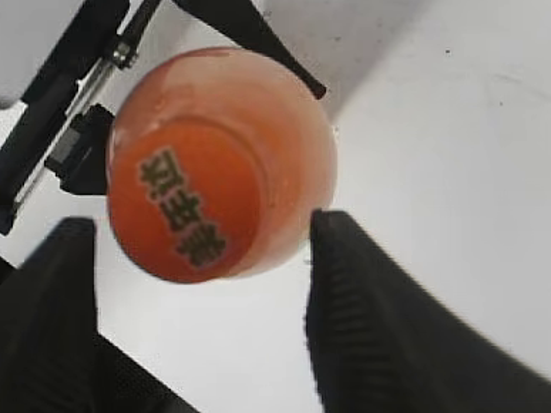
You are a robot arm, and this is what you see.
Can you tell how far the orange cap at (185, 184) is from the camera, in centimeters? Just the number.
12.4

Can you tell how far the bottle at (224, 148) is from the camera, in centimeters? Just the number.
12.4

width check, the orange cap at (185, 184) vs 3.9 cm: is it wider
no

